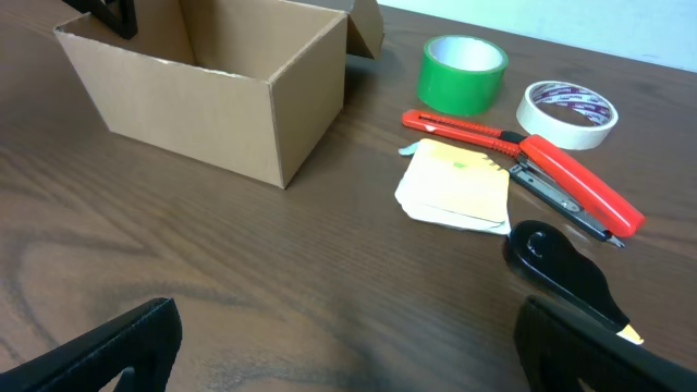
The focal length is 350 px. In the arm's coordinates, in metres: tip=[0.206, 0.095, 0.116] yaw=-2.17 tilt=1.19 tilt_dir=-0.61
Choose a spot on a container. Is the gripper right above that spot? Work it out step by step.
Container: pixel (219, 92)
Going straight down, the gripper lands: below the image
Gap right in the image ≈ -0.086 m
Gap up in the image ≈ 0.177 m
Image right, in the arm's axes = (cos(yaw), sin(yaw)) = (cos(-2.17), sin(-2.17)) = (-0.564, -0.826)
Image up, in the arm's axes = (-sin(yaw), cos(yaw)) = (0.826, -0.564)
Move = gap right × image right + gap up × image up = -0.086 × (-0.564, -0.826) + 0.177 × (0.826, -0.564) = (0.195, -0.029) m
Target = tip + move = (0.206, 0.095) + (0.195, -0.029) = (0.401, 0.066) m
Distance to move = √(0.195² + (-0.029)²) = 0.197 m
Lined up (within 0.02 m)? 0.197 ≥ 0.02, so no
